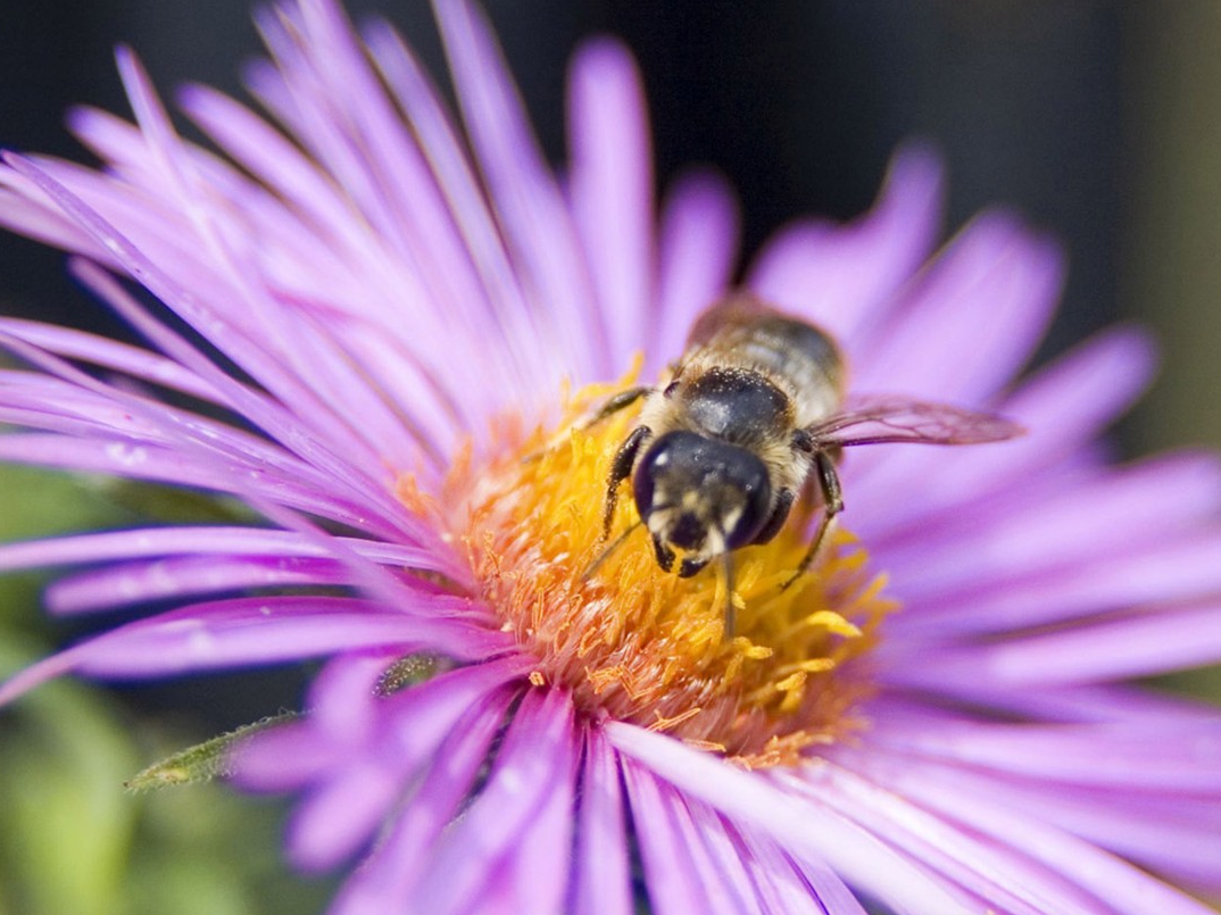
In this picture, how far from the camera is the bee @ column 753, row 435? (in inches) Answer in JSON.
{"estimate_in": 2.2}
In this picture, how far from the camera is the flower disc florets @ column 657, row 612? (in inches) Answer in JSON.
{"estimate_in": 2.3}
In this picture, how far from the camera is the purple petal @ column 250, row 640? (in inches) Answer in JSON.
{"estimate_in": 1.9}
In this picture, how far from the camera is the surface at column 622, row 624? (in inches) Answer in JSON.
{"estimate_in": 2.3}
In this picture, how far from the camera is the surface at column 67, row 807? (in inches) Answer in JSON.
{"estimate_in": 2.5}
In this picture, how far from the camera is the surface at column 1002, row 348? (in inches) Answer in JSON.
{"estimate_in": 3.1}
